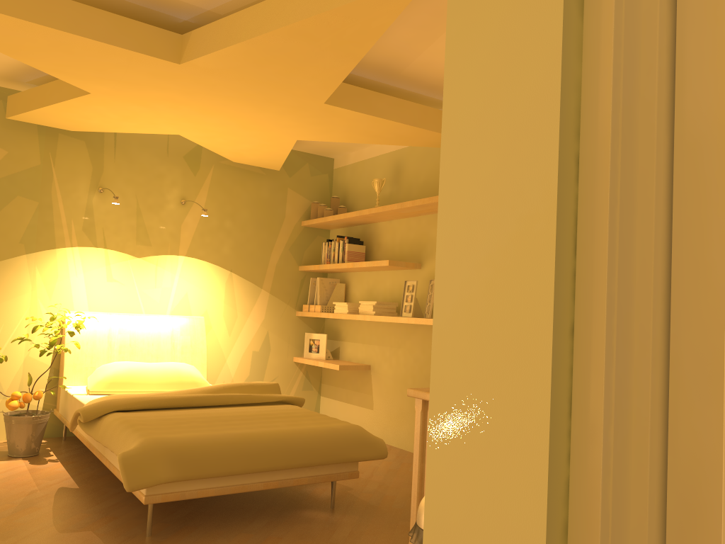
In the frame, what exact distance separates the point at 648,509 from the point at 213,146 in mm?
4088

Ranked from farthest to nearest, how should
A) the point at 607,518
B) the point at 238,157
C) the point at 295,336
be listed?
1. the point at 295,336
2. the point at 238,157
3. the point at 607,518

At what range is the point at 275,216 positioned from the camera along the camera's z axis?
17.9 feet

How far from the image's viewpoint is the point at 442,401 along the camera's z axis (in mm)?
1402

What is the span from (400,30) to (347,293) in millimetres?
2708

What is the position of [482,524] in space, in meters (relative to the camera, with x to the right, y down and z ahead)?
(0.24, 0.51, 1.28)

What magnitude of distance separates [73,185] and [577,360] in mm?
4250

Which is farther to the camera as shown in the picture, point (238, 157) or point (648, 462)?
point (238, 157)

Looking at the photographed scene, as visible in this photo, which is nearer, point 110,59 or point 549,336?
point 549,336

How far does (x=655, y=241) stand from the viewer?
3.86ft

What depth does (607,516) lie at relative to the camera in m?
1.14

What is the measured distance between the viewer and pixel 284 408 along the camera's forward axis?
11.7 ft

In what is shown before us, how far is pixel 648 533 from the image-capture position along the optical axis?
3.75ft

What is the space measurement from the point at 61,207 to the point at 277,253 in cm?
173

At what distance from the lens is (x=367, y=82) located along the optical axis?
3859 mm

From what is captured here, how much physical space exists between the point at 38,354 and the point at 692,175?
4383mm

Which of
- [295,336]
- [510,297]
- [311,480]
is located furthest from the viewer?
[295,336]

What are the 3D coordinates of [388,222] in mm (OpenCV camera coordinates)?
(207, -394, 5023)

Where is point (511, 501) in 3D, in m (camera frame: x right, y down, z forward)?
(0.29, 0.45, 1.22)

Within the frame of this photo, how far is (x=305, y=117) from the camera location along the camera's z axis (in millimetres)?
3810

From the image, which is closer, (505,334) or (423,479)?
(505,334)

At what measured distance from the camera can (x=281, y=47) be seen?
9.23 feet

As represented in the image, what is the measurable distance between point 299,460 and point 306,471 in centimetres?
11
